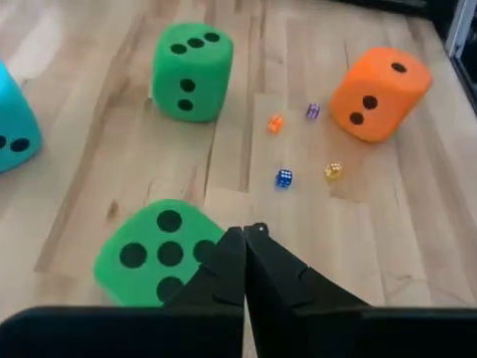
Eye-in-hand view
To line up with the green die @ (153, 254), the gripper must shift left.
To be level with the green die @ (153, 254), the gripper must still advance 3.1 inches.
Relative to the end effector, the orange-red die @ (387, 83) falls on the right.
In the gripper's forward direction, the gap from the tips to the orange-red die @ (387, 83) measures 10.1 inches.
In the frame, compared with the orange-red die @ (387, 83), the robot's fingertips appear lower.
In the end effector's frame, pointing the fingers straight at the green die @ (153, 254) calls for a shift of 1.9 inches to the left and 2.3 inches down.
